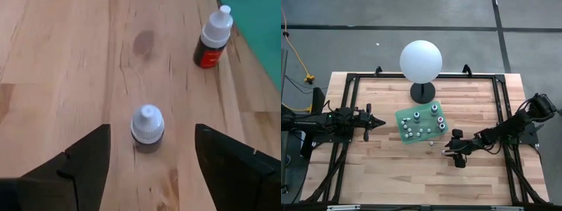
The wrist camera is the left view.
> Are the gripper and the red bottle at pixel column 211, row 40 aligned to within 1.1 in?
no
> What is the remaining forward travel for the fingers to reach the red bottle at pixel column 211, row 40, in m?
Looks like 0.048 m.
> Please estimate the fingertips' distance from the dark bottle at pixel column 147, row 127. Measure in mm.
About 8 mm straight-line.
